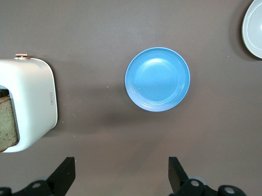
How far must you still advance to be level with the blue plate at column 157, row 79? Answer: 34.5 centimeters.
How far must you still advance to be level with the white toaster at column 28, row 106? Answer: 20.8 centimeters.
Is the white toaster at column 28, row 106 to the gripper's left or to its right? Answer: Left.
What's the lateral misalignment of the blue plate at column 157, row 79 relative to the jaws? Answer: Right 9.0 centimeters.
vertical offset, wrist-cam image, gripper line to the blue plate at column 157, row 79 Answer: Up 9.6 centimeters.
